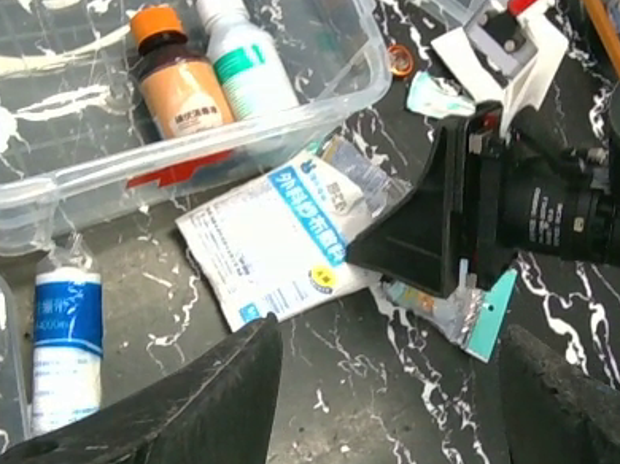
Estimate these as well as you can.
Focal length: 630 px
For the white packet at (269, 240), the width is 109 mm.
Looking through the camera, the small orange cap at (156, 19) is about 361 mm away.
